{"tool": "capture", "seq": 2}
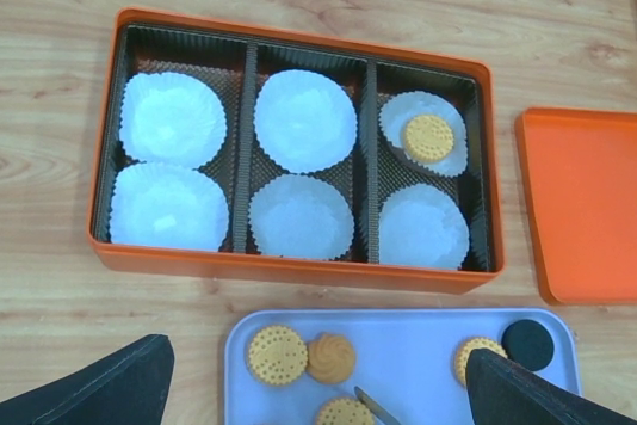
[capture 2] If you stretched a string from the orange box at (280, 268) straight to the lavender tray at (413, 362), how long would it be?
13.9 cm
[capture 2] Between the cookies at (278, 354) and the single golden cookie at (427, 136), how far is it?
23.4 cm
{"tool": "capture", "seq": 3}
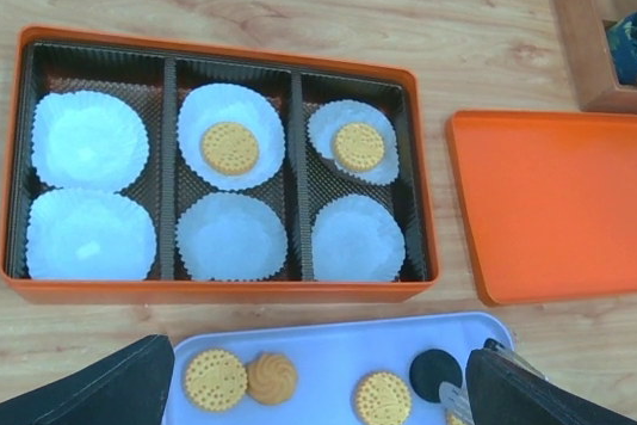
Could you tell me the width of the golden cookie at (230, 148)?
4.8 cm
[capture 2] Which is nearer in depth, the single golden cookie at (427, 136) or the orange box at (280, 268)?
The orange box
